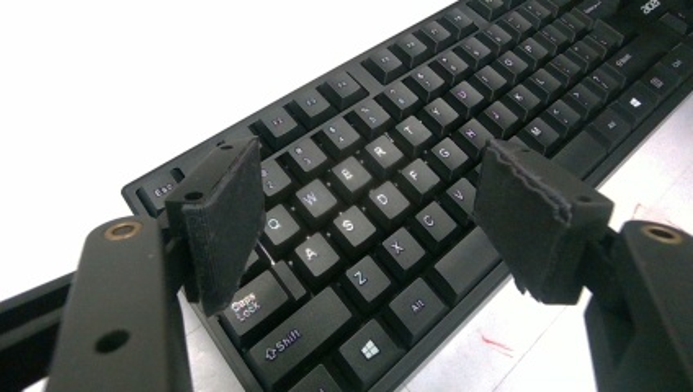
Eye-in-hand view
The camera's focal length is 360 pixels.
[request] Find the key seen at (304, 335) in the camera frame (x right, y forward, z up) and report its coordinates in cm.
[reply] (-1.5, 12.4, -4.9)
